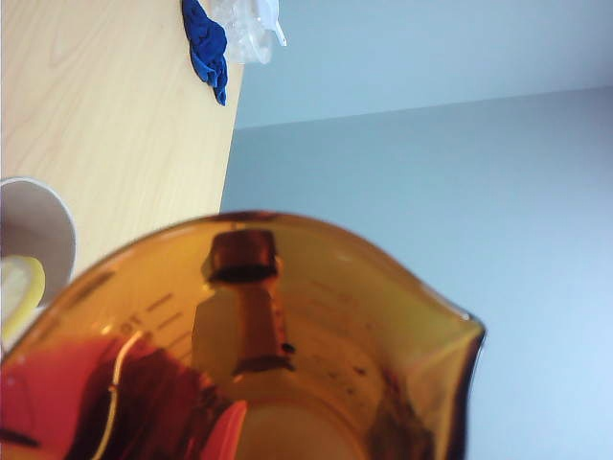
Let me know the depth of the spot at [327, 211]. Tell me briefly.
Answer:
The depth of the spot at [327, 211] is 2.03 m.
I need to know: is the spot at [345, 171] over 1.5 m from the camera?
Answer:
yes
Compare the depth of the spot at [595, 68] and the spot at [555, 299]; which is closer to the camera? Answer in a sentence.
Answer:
Looking at the spot at [595, 68] and the spot at [555, 299], the camera sits closer to the spot at [555, 299].
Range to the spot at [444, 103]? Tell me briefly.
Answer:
The spot at [444, 103] is at a depth of 2.19 m.
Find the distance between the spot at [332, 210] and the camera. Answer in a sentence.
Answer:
From the viewpoint of this photo, the spot at [332, 210] is 2.02 m away.
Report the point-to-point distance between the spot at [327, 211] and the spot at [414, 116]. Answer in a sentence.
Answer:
The vector from the spot at [327, 211] to the spot at [414, 116] has a length of 0.69 m.
